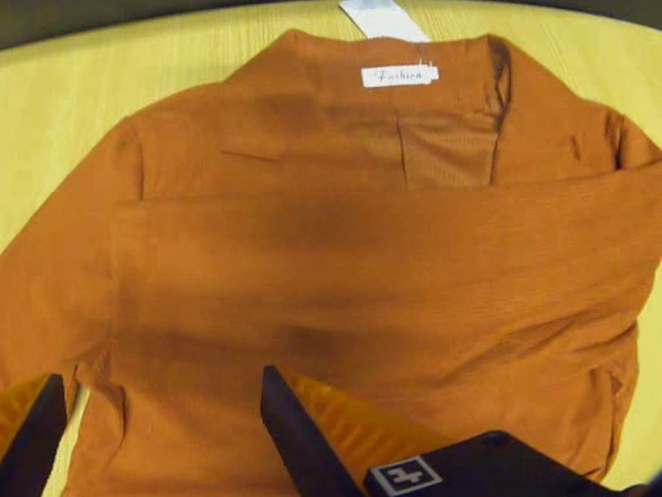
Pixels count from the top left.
Q1. which one closer to camera, the spot at (75, 427) or the spot at (300, 429)?
A1. the spot at (300, 429)

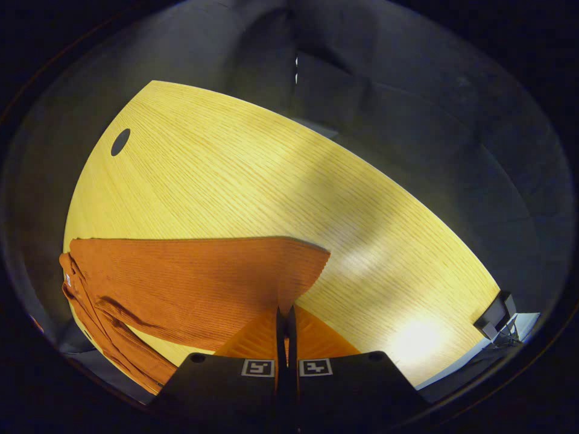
Q2. which one closer to camera, the spot at (314, 347) or the spot at (315, 204)?
A2. the spot at (314, 347)

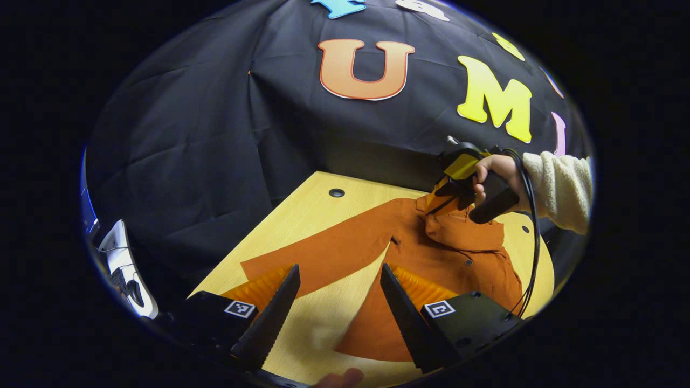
Q3. which one closer to camera, the spot at (398, 283) or the spot at (390, 161)?
A3. the spot at (398, 283)

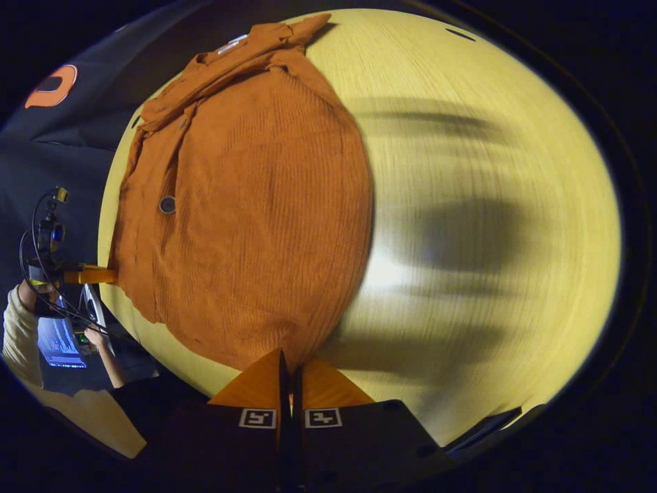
Q4. which one closer to camera, the spot at (174, 211) or the spot at (231, 320)?
A4. the spot at (231, 320)

